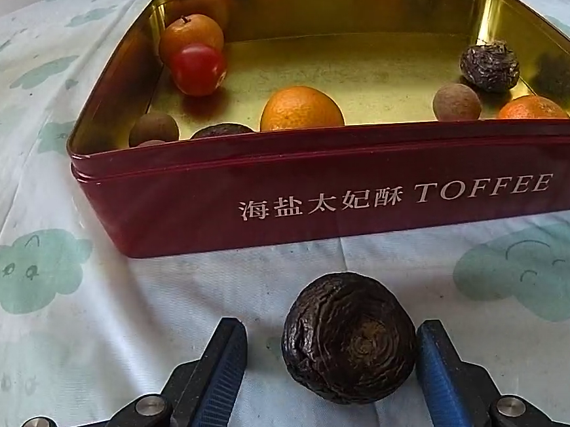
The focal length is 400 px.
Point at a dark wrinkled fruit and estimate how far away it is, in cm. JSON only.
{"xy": [346, 346], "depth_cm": 10.1}
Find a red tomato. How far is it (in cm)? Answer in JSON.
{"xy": [197, 68], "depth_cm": 19.9}
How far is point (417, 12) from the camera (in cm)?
25.6
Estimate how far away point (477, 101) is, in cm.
18.2
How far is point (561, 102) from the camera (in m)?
0.199
